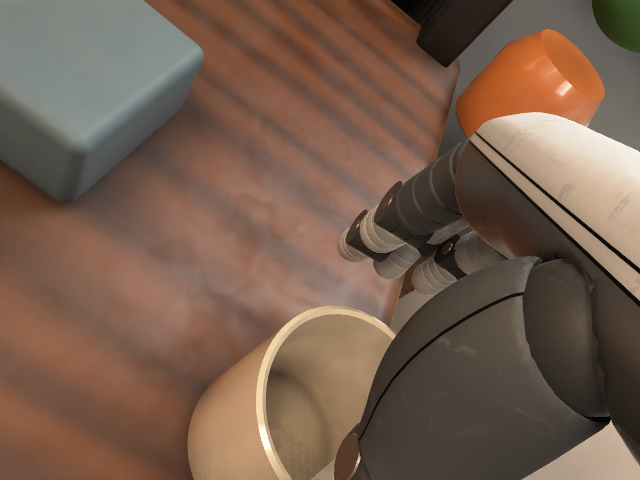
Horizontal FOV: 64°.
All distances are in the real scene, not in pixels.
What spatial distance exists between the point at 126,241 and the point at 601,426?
263 millimetres

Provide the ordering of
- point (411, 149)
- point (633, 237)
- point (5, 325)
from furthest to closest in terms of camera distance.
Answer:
point (411, 149)
point (5, 325)
point (633, 237)

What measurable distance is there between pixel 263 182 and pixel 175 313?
4.86 inches

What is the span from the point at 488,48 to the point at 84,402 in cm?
117.4

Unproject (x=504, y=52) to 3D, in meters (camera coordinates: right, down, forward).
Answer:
(0.185, -0.188, 0.509)

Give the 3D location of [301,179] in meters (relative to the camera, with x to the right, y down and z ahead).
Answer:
(-0.014, -0.047, 0.394)

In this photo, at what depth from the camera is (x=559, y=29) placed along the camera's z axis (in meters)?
1.096

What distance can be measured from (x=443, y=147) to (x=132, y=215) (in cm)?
120.9

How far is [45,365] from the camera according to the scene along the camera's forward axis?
247 millimetres

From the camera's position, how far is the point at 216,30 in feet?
1.386

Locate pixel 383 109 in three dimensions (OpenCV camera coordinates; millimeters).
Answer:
(62, -127, 494)

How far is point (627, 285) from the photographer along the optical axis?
0.084 meters

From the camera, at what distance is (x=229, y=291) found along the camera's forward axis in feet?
1.040

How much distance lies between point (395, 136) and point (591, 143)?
1.222ft

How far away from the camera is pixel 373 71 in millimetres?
516

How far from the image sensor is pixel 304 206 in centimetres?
38.2

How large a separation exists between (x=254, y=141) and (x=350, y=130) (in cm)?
10.4

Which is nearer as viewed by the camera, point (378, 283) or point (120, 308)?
point (120, 308)

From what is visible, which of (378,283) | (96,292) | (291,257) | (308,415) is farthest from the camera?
(378,283)

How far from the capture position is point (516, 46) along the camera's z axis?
50.2 cm

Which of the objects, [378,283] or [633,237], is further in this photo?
[378,283]

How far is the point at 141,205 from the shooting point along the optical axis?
31.3 cm

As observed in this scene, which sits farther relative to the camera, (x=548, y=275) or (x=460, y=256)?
(x=460, y=256)
